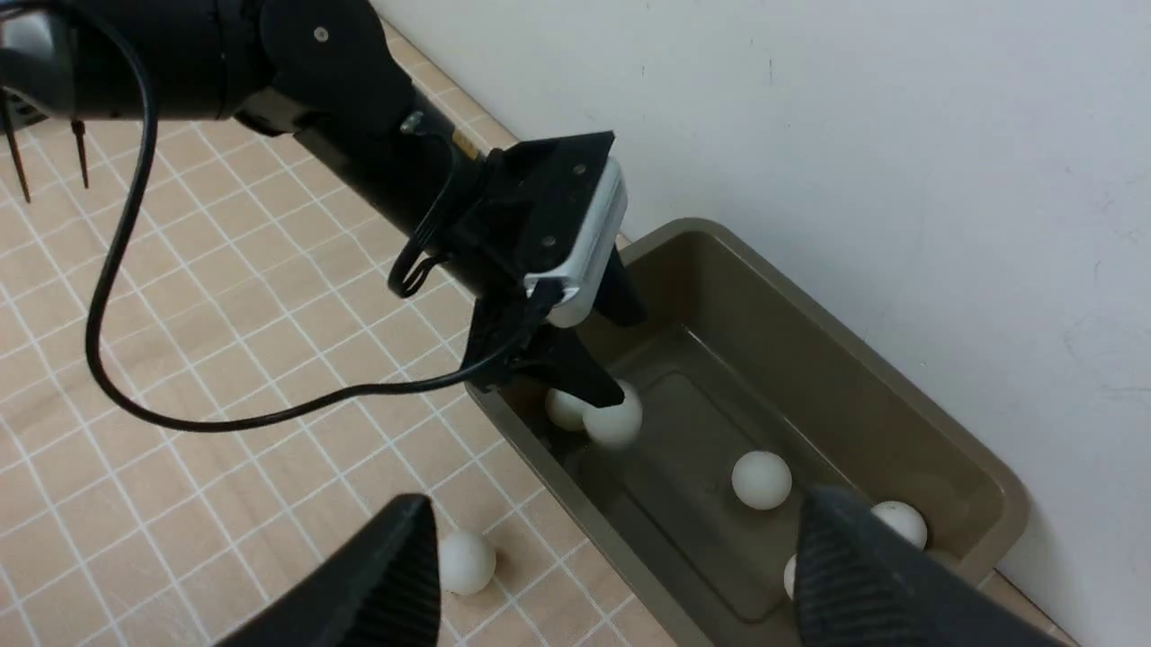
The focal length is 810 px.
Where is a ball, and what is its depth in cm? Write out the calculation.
Location: (761, 474)
Opposite edges: (734, 466), (788, 493)
Size in pixels = √((788 − 734)² + (493 − 466)²) = 60 px
Physical size ≈ 4.0 cm
Distance from the camera = focal length × physical size / size in pixels = 810 × 4.0 / 60 = 54.0 cm
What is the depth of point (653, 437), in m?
0.600
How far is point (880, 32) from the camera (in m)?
0.419
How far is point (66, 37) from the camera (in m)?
0.273
